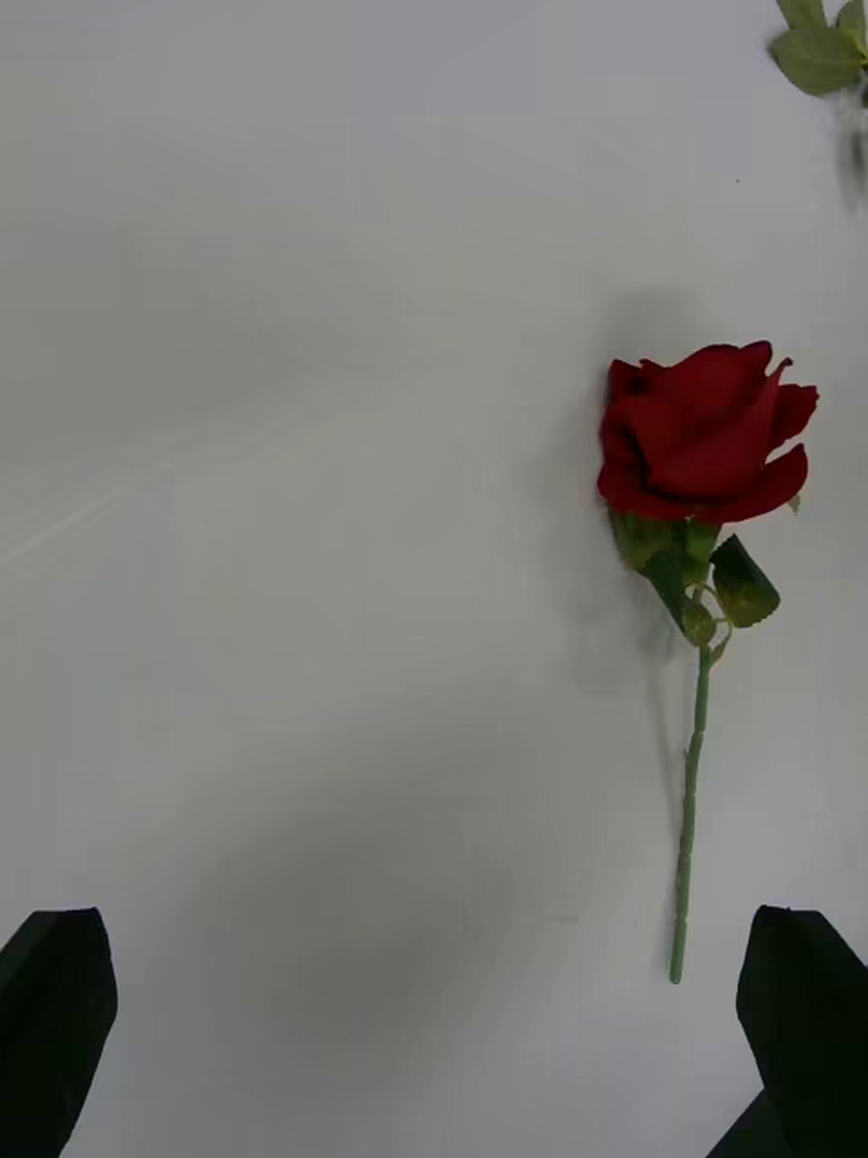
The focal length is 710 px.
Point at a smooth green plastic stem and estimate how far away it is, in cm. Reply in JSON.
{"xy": [682, 894], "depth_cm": 35.6}
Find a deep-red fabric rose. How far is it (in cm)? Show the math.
Position in the image: (709, 431)
Opposite edges: (601, 427), (796, 434)
Apparent size = √((796 − 601)² + (434 − 427)²) = 195 px
Real size ≈ 7.9 cm
Distance from the camera = focal length × real size ÷ apparent size = 710 × 7.9 ÷ 195 = 28.8 cm
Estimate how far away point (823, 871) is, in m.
0.415
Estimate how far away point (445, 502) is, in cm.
28.8
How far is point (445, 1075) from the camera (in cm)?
29.4
